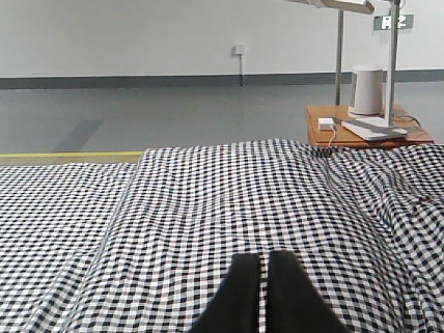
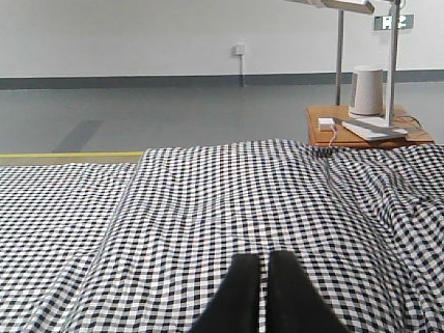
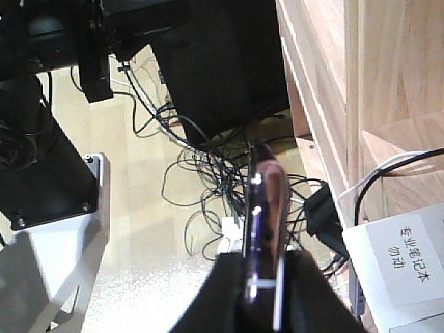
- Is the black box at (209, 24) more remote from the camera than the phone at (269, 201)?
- yes
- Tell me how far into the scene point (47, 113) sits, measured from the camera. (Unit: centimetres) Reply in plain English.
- Maybe 47.1 cm.
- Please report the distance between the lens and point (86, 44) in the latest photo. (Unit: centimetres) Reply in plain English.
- That's 41.0 cm.
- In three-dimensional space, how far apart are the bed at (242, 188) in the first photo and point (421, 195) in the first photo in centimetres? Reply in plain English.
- Close to 39.7 cm.
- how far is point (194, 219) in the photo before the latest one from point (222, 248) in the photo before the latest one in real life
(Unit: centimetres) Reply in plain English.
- Just about 15.6 cm.
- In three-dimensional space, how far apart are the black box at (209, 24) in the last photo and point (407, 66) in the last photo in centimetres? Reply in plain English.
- The distance is about 92.1 cm.
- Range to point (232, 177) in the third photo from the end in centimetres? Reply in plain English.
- Approximately 121.7 cm.
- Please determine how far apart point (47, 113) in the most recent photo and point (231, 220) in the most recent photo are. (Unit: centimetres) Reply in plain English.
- About 98.9 cm.
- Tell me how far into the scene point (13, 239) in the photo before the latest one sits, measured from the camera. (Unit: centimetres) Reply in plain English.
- Maybe 115.3 cm.
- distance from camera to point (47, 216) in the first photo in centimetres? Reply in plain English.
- Looks like 124.5 cm.
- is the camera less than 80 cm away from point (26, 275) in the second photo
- no
